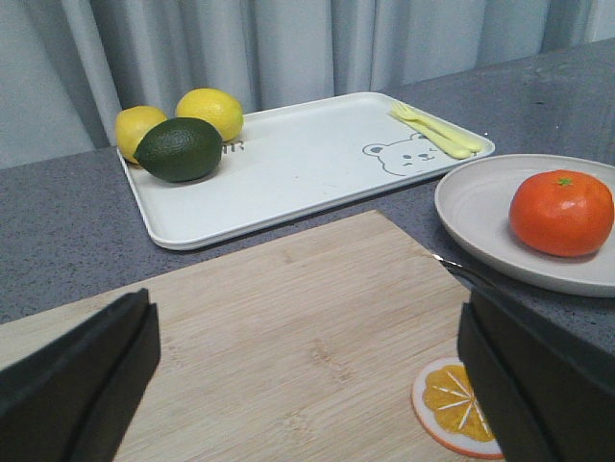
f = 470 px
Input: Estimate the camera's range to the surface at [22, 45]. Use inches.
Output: 20.0 inches
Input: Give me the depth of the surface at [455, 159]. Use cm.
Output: 51.9 centimeters
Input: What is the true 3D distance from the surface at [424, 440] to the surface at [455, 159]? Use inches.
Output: 13.9 inches
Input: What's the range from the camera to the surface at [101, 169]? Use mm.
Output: 540 millimeters
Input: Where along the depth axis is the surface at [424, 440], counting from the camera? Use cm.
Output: 22.7 centimeters
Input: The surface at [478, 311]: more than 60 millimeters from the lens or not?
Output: yep
